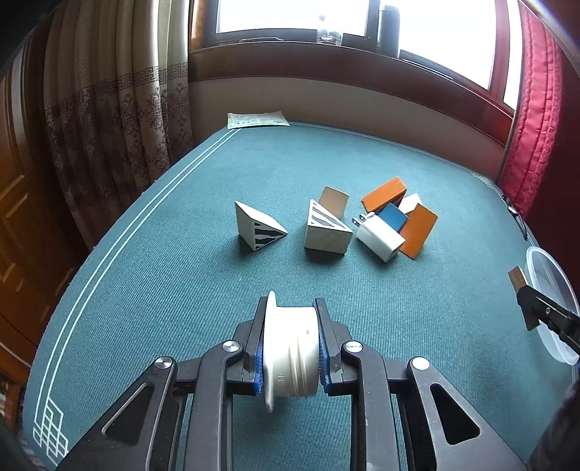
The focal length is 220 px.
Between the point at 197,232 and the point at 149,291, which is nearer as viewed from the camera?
the point at 149,291

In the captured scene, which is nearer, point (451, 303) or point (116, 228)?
point (451, 303)

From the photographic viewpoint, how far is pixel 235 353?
0.074 m

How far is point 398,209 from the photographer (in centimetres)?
23.0

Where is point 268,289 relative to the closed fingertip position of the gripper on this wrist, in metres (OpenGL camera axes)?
(-0.018, -0.001, -0.050)

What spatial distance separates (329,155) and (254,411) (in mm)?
388

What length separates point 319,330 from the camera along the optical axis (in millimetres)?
91

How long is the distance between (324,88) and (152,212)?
1.743 ft

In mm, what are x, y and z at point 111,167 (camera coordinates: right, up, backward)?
(-632, 275, -567)

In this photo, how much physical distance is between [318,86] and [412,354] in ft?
2.051

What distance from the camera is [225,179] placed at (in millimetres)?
295

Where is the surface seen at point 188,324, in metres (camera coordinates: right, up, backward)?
(-0.078, -0.061, -0.151)

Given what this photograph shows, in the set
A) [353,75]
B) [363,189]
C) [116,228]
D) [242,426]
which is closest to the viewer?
[242,426]

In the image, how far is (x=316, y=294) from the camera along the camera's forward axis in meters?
0.181

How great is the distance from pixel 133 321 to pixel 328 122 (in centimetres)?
62.2

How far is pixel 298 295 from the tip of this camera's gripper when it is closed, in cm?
5.0

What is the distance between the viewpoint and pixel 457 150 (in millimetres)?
493

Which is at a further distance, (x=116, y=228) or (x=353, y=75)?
(x=353, y=75)

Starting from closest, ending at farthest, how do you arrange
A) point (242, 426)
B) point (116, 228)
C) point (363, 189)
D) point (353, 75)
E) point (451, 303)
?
point (242, 426)
point (451, 303)
point (116, 228)
point (363, 189)
point (353, 75)

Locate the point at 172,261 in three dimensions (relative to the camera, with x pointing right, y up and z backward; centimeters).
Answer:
(-11.1, -1.5, -19.1)

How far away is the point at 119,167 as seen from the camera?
58.6 cm

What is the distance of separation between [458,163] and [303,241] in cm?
60.2

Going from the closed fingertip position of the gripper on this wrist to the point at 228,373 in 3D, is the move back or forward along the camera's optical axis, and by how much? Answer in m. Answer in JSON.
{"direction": "back", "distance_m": 0.063}

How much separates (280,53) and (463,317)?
0.686 metres

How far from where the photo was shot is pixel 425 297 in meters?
0.183

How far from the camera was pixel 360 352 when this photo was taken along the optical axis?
7.4 centimetres

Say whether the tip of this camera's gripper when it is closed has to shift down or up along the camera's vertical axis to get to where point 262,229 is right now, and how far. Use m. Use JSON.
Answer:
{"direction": "up", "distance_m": 0.049}
